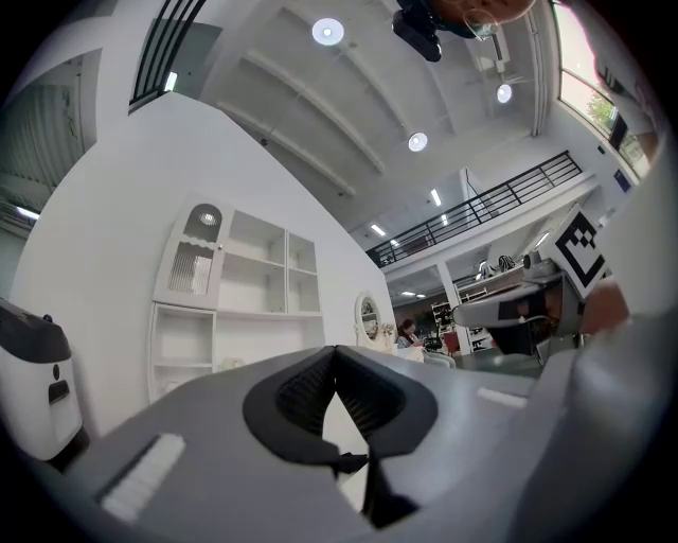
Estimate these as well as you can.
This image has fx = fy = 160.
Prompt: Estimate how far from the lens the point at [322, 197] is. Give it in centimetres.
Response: That's 562.6 centimetres.

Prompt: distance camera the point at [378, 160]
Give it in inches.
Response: 185.6 inches.

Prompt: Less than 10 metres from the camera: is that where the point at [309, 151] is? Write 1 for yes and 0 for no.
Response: 1

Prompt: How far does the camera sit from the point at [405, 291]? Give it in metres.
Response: It's about 6.355 metres away.

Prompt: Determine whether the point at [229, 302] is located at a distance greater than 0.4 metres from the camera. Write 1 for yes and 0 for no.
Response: 1

